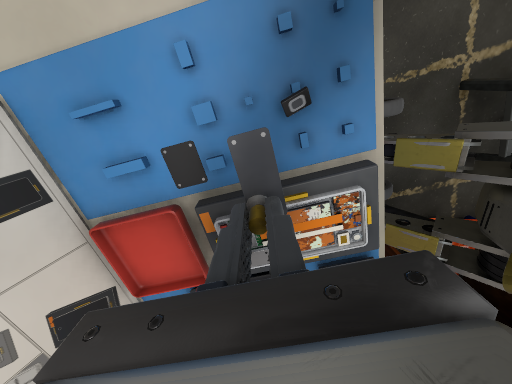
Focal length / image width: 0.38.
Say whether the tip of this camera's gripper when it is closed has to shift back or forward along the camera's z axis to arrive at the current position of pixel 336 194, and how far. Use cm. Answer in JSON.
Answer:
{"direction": "forward", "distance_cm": 6.0}

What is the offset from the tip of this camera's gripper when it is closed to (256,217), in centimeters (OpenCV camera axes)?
(-0.1, 0.2, -1.9)

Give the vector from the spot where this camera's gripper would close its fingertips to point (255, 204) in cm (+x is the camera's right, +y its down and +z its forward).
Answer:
(-0.2, -0.5, 0.5)

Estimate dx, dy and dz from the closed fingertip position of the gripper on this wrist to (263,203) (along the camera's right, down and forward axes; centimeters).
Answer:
(0.4, -0.6, 0.5)

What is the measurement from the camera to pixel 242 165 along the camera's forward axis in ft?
0.49

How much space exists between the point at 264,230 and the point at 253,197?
0.103ft

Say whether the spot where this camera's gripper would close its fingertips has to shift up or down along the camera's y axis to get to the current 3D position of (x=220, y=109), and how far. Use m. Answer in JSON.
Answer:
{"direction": "up", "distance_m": 0.096}

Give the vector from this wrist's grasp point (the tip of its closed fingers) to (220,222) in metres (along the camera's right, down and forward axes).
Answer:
(-0.042, 0.020, 0.081)

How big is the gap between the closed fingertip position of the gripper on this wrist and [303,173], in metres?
0.10

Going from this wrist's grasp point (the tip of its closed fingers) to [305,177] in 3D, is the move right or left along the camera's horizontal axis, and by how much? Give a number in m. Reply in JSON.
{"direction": "right", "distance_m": 0.052}

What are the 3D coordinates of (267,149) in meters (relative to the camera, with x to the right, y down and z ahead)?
(0.008, -0.030, 0.145)

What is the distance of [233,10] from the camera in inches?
6.79

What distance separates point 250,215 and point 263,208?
11 mm

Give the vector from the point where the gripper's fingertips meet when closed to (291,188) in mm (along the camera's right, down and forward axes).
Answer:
(36, -18, 66)

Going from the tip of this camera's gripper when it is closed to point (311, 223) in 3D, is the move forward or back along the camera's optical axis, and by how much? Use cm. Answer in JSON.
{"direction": "forward", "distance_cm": 7.6}

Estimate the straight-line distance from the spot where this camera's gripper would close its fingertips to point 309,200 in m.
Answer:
0.08

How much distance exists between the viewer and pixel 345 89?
0.645 feet

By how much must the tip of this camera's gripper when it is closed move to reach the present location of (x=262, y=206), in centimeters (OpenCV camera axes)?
(0.3, -0.4, -0.4)

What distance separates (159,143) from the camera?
217 millimetres
